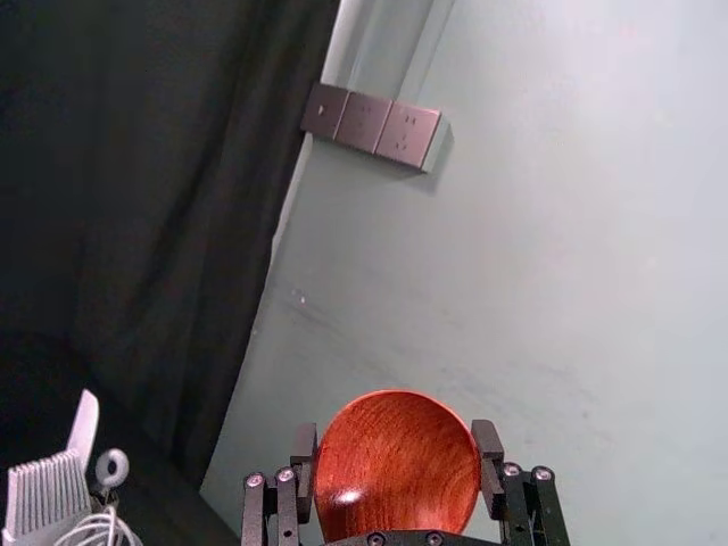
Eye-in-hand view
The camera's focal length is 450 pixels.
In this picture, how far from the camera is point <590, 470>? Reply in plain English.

That's 0.587 metres.

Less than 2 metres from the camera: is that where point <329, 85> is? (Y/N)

Y.

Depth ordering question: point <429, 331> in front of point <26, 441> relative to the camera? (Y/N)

N.

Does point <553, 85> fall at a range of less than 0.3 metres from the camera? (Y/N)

N.

